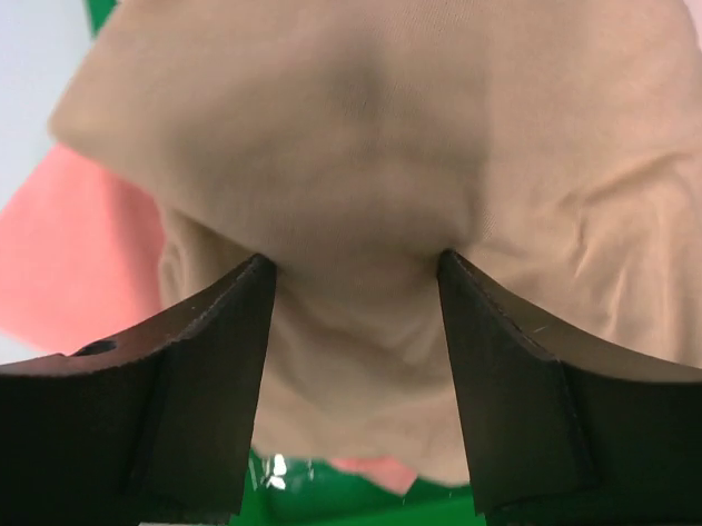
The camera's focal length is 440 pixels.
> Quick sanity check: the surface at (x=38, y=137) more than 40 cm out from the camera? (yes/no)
No.
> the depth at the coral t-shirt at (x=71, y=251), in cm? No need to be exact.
15 cm.
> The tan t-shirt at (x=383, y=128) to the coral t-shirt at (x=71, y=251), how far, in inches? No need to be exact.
4 in.
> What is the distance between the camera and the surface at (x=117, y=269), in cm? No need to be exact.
15 cm.
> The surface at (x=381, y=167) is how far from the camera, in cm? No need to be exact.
14 cm.
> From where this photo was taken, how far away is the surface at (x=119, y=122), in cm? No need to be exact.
13 cm.
